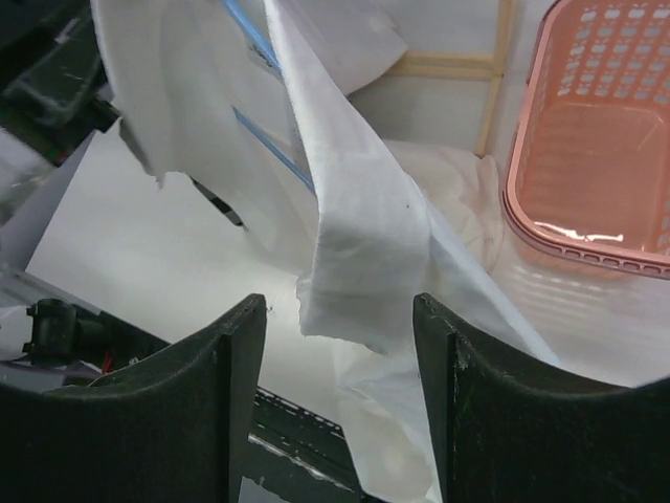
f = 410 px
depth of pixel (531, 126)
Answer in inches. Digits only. 18.1
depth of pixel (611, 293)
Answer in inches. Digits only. 19.2
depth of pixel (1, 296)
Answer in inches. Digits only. 30.1
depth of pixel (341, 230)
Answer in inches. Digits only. 5.1
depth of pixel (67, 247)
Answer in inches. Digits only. 29.8
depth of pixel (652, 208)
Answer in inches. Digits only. 19.4
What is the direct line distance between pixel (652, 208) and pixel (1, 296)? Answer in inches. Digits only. 41.9
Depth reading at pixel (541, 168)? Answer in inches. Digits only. 21.5
